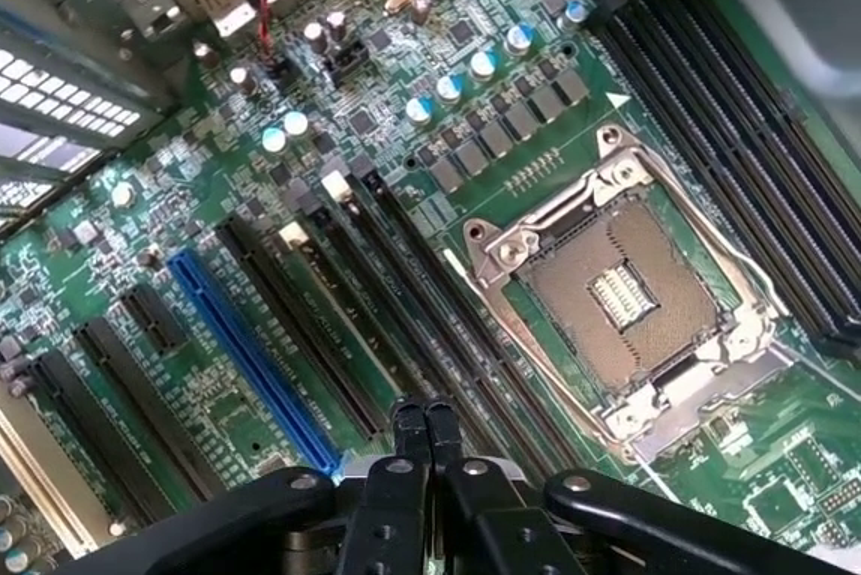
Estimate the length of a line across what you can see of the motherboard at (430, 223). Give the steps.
Real size ≈ 28.5 cm
Edges: (33, 220), (850, 228)
Apparent size = √((850 − 33)² + (228 − 220)²) = 817 px
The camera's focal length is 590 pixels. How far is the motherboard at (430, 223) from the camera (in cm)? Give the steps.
Depth = focal length × real size / apparent size = 590 × 28.5 / 817 = 20.6 cm
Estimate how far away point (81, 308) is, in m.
0.21
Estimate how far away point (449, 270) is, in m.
0.20
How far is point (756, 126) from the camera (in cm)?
19.6
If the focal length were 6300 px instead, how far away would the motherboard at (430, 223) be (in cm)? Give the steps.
Depth = focal length × real size / apparent size = 6300 × 28.5 / 817 = 219.8 cm
